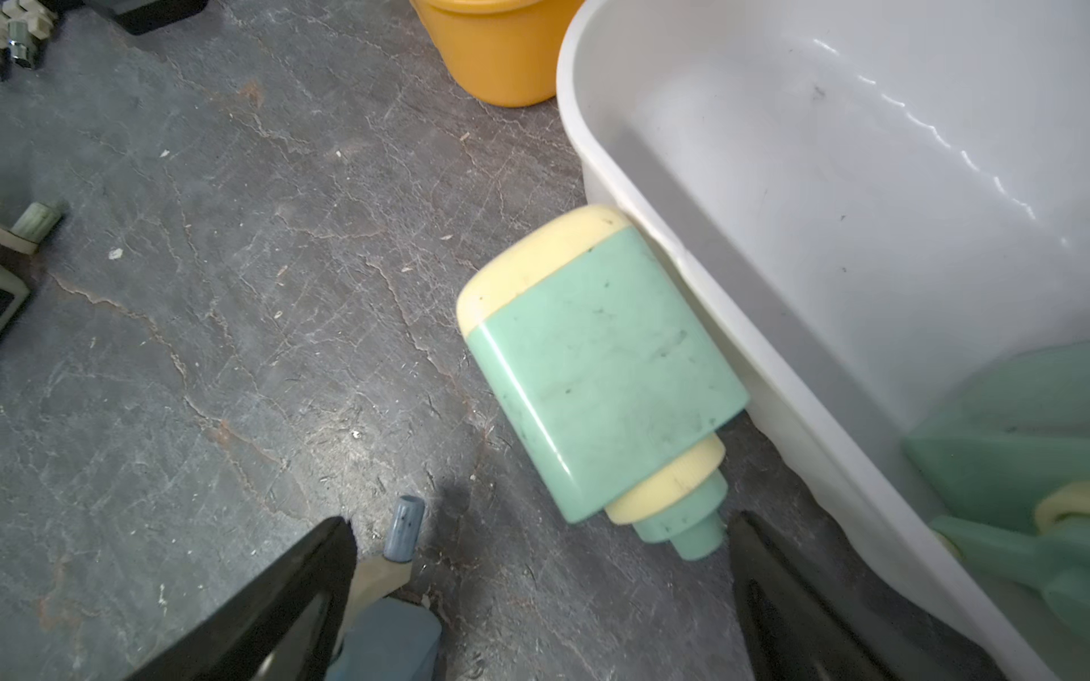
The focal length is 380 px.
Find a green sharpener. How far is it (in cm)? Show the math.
Location: (602, 365)
Edges: (528, 453), (710, 336)
Size in pixels = sqrt((710 - 528)^2 + (453 - 336)^2) = 216 px
Physical size: about 5.1 cm
Depth = focal length * physical size / size in pixels = 380 * 5.1 / 216 = 9.0 cm
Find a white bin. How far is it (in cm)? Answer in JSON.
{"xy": [824, 206], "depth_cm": 17.2}
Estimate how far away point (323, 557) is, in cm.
8.2
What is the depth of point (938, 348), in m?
0.154
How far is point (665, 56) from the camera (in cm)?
17.9
